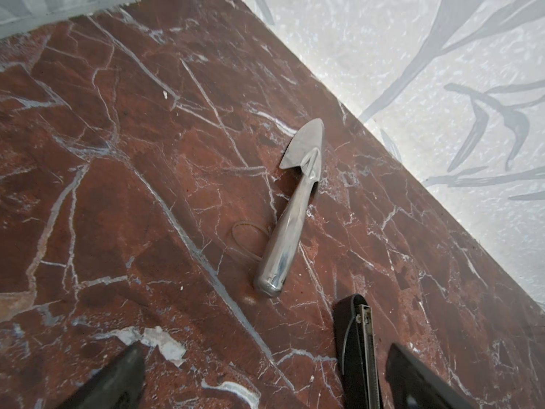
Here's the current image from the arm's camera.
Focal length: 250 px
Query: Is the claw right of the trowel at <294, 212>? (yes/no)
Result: no
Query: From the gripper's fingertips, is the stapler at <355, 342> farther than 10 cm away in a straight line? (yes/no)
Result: yes
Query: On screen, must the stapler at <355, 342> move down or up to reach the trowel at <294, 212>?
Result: up
